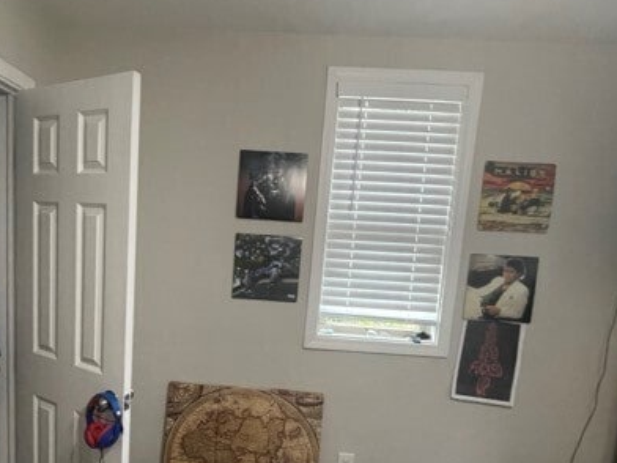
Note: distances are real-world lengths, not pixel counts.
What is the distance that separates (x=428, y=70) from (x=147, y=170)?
1.30 m

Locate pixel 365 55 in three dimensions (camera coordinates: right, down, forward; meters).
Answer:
(0.22, -0.74, 1.93)

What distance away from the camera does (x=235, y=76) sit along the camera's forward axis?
1854 mm

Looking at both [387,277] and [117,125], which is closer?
[117,125]

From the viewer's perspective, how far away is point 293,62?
1890mm

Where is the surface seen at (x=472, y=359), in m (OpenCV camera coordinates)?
(0.73, 0.60, 1.98)

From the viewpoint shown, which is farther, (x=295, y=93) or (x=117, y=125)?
(x=295, y=93)

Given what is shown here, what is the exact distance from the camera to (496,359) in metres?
1.99

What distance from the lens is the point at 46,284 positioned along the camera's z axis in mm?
1327

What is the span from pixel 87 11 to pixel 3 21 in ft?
1.23

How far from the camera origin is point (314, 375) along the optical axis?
190cm

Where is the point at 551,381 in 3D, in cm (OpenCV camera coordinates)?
(108, 70, 203)

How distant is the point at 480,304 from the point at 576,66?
1.06m

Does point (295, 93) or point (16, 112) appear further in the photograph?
point (295, 93)

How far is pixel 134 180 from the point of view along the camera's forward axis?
1208 mm

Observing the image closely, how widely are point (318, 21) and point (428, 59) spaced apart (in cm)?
51

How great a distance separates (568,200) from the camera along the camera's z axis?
2.04 metres

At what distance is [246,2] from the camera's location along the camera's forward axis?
1.62 meters

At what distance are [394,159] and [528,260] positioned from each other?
29.0 inches

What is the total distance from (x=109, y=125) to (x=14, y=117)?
529 millimetres

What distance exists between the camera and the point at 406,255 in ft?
6.49
